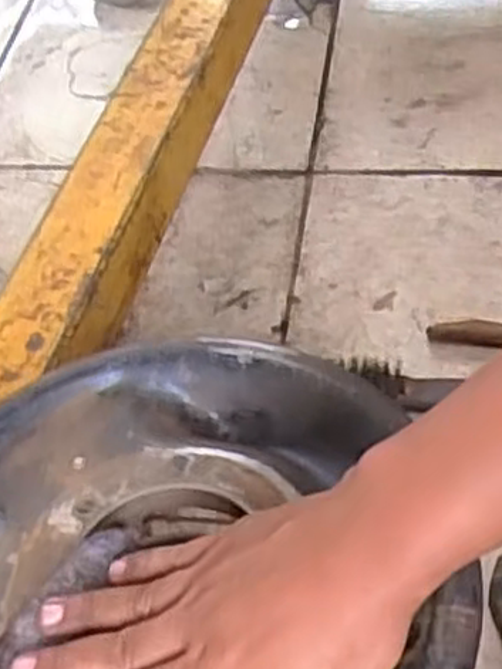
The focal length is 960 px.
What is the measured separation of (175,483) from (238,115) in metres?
0.672

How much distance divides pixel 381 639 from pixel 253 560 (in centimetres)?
5.7

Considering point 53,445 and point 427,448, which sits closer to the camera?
point 427,448

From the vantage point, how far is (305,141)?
3.376 ft

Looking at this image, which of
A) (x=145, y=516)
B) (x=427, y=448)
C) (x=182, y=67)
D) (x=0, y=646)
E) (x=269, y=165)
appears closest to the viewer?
(x=427, y=448)

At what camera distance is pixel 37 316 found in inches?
28.10

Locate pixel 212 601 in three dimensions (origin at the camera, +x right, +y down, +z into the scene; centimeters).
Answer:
(-1.4, 10.2, 37.4)

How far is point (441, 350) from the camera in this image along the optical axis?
84.7cm

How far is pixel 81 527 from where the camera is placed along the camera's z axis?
0.460m

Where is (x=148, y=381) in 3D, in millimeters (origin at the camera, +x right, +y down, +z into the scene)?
(-54, 24, 514)

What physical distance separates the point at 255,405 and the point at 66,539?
117mm

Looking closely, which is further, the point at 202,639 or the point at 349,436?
the point at 349,436

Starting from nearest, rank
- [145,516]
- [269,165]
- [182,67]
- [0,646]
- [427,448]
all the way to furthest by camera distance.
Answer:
1. [427,448]
2. [0,646]
3. [145,516]
4. [182,67]
5. [269,165]

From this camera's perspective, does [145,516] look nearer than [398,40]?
Yes

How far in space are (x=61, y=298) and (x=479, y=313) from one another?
37.8 centimetres

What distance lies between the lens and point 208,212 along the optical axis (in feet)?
3.229

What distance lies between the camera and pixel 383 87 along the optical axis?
1.055 metres

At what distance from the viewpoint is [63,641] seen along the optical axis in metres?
0.411

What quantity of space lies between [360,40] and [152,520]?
2.610ft

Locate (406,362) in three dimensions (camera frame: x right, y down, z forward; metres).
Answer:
(0.139, 0.025, 0.851)

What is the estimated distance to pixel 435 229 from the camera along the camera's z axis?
36.72 inches

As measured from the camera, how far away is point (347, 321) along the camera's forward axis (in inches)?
34.91

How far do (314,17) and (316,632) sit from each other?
949 mm
